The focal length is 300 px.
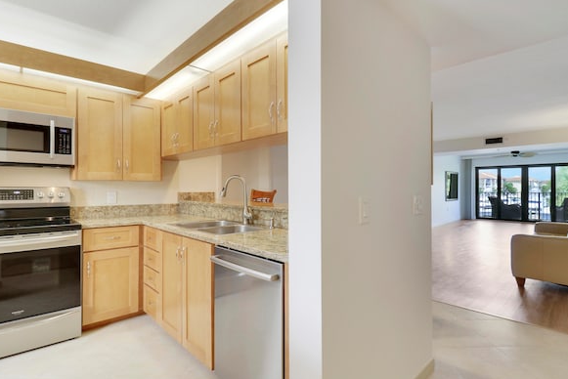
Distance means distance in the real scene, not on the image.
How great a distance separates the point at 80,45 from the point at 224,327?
2662mm

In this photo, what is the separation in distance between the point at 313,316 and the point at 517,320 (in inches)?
104

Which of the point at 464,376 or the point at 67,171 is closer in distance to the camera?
the point at 464,376

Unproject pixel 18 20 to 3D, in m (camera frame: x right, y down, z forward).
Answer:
(-1.98, -1.26, 2.25)

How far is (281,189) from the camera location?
2.83 meters

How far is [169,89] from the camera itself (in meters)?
3.01

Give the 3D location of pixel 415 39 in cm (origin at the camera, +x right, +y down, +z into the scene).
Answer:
(80, -92, 184)

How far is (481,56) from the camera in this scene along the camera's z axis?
2092 mm

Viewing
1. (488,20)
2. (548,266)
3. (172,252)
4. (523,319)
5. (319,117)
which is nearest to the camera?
(319,117)

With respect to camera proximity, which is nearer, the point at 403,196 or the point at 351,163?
the point at 351,163

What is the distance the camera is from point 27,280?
224cm

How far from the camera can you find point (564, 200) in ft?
29.2

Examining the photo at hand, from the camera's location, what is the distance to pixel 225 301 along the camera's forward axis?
171 cm

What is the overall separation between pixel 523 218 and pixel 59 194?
12.2 meters

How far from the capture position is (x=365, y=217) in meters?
1.42

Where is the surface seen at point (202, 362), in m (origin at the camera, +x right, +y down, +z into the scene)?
(-0.54, 1.15, 1.97)

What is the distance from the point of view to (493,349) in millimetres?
2270

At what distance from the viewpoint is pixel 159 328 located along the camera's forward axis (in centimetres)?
260

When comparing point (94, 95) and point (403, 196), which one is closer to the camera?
point (403, 196)

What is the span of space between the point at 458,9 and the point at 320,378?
189cm

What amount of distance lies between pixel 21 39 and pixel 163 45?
114 cm

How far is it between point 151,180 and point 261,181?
49.9 inches

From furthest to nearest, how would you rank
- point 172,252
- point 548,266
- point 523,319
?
1. point 548,266
2. point 523,319
3. point 172,252
